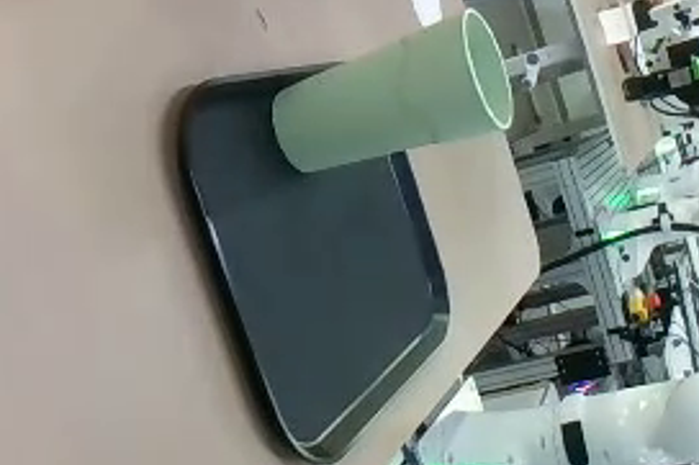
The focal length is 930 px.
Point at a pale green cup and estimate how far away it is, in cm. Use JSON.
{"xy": [438, 86], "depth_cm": 59.7}
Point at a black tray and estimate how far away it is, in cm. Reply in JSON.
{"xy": [325, 258], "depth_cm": 68.9}
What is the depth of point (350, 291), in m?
0.712
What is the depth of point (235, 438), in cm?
53.9
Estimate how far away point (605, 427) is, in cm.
108.7
